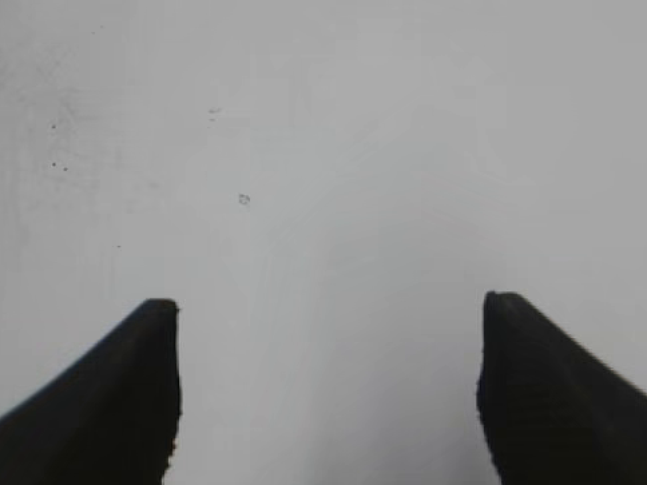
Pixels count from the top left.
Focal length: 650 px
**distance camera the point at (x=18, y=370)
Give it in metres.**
Around 0.357 metres

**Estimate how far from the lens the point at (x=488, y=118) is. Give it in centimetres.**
Around 44.5 centimetres

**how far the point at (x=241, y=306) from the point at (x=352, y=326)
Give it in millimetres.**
Around 64 millimetres

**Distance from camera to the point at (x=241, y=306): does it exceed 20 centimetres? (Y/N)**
Y

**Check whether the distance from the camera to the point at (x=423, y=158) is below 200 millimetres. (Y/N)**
N

